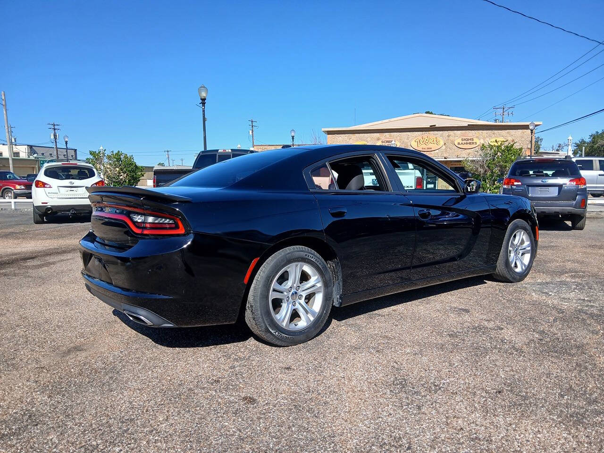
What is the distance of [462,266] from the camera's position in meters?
4.45

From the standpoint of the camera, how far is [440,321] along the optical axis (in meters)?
3.74

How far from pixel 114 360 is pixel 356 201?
210cm

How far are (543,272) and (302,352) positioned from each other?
151 inches

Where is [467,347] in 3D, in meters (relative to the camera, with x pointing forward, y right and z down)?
(3.21, 1.18, 0.86)

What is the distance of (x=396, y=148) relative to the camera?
4203 millimetres

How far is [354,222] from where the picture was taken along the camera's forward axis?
3520 mm

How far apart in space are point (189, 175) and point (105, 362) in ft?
5.77

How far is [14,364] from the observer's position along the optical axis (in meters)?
2.94

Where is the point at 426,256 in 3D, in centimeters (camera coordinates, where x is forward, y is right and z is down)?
(406, 113, 27)

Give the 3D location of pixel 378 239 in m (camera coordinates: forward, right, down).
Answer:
(3.65, 0.62, 0.10)

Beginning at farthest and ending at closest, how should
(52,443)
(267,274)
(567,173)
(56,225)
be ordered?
(56,225) > (567,173) > (267,274) > (52,443)

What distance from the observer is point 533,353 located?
3.09m

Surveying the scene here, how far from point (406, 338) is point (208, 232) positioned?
1674mm

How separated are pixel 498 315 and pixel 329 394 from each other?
2061 mm

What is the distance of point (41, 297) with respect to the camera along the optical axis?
4.48m

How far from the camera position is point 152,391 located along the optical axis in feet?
8.46

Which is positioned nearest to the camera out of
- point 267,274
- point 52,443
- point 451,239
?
point 52,443

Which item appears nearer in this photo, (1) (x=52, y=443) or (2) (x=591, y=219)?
(1) (x=52, y=443)

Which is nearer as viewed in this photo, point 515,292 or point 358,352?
point 358,352

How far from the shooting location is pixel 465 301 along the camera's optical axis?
434 cm

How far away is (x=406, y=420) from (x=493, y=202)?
3.21 metres

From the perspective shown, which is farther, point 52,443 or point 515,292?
point 515,292
